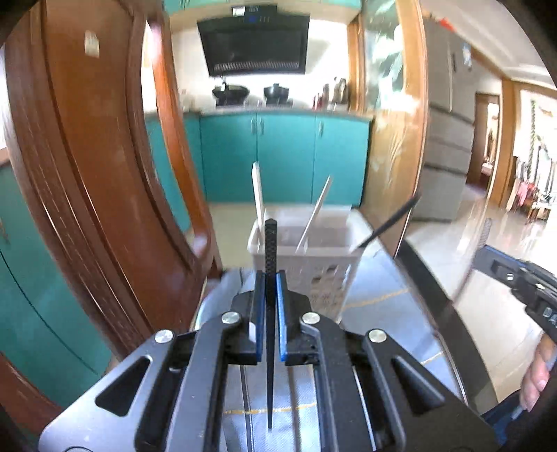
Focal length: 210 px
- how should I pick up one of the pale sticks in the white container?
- Pinch it gently near its exposed upper end and pull it out along its own tilt so the container doesn't tip.
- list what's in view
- A white holder with sticks in it, a blue striped cloth, dark gripper jaws, a brown wooden chair, teal cabinets, pans on a counter, and part of a person's hand at the right.
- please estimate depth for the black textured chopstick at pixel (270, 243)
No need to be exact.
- That's 12 cm.
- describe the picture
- A gripper reaches over a blue mat toward a white container of chopstick-like sticks, with a teal kitchen behind and someone's hand at the right edge.
